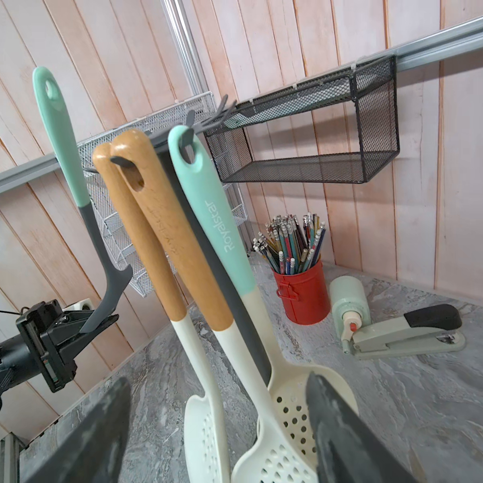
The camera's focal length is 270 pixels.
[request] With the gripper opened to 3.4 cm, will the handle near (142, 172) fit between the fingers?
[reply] Yes
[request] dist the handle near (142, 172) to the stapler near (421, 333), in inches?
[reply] About 18.0 in.
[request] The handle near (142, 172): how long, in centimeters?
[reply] I make the handle near (142, 172) about 13.0 cm.
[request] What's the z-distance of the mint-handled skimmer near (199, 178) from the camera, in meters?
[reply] Estimated at 0.151 m.
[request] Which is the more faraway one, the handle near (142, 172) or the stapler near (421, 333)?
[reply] It's the stapler.
